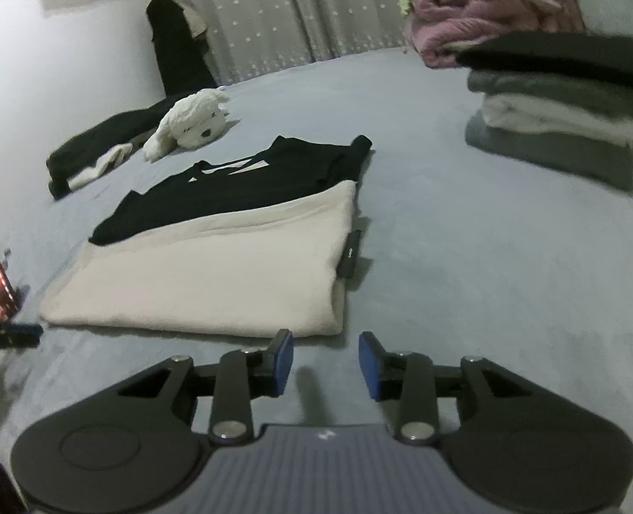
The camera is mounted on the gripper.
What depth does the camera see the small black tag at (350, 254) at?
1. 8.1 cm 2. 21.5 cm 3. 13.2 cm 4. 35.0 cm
2
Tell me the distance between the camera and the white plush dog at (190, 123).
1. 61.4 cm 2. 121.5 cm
1
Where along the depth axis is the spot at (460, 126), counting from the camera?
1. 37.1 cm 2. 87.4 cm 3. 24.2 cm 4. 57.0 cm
1
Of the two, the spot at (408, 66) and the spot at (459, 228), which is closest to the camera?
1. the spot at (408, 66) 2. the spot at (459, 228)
2
